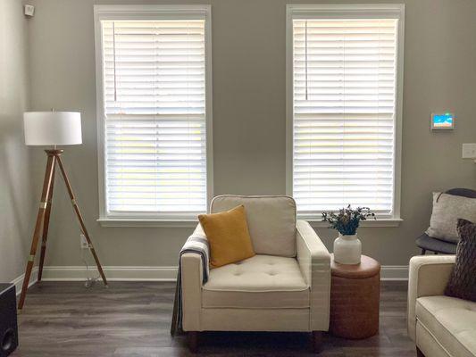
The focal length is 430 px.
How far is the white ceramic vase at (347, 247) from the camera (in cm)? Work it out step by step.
Edge pixels: (347, 235), (347, 265)
True size ~ 20.7 cm
Size in pixels = 265 - 235 = 30 px
Depth = focal length * true size / size in pixels = 430 * 20.7 / 30 = 296.7 cm
